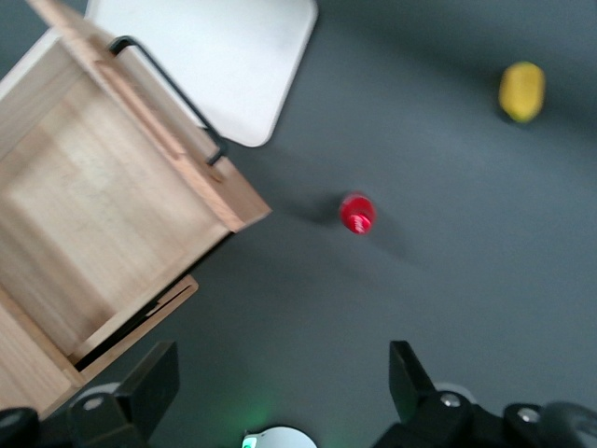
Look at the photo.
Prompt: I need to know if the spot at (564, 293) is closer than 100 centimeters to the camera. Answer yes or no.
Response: yes

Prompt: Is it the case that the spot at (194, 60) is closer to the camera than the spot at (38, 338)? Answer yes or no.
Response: no

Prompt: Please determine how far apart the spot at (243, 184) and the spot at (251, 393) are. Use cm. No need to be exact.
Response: 49 centimeters

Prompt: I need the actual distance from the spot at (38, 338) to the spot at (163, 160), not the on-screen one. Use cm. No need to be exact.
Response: 24 centimeters

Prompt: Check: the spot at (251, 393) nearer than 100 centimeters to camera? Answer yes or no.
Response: yes

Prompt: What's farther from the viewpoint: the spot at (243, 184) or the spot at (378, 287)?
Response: the spot at (378, 287)

